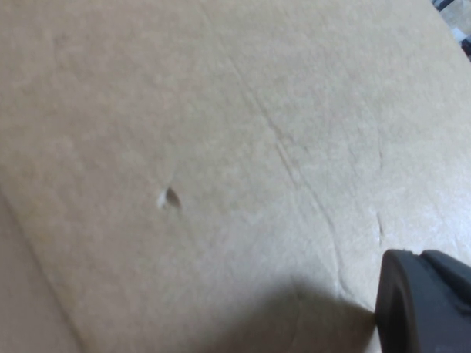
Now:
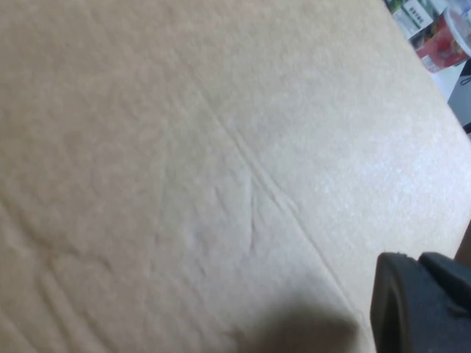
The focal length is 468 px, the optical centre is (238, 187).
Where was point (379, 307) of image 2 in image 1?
on the gripper
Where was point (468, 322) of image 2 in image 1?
on the gripper
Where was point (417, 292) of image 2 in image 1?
on the gripper
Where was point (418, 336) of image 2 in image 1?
on the gripper
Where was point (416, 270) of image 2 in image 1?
on the gripper
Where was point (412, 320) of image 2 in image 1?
on the gripper
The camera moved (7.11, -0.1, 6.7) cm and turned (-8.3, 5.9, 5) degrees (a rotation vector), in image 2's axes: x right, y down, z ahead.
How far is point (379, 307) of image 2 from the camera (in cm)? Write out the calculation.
Same point in image 1: it moves with the camera, so can't triangulate
Estimated depth ≈ 11.3 cm
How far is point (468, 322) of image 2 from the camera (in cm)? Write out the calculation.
Same point in image 1: it moves with the camera, so can't triangulate
Estimated depth ≈ 8.3 cm
